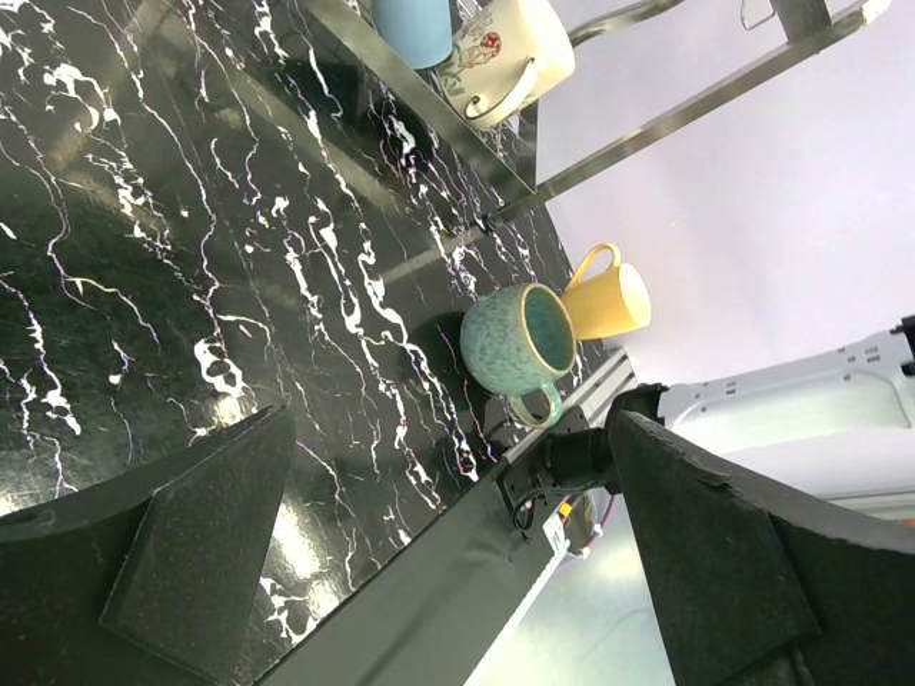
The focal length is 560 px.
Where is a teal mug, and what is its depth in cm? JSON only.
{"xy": [516, 332], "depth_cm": 50.4}
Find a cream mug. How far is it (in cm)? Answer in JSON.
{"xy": [512, 53], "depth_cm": 52.9}
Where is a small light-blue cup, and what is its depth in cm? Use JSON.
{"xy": [415, 27], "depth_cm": 51.5}
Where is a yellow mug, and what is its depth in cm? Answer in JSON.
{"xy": [608, 303], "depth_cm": 67.0}
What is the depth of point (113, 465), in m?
0.304
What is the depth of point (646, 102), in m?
0.748
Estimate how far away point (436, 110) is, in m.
0.529
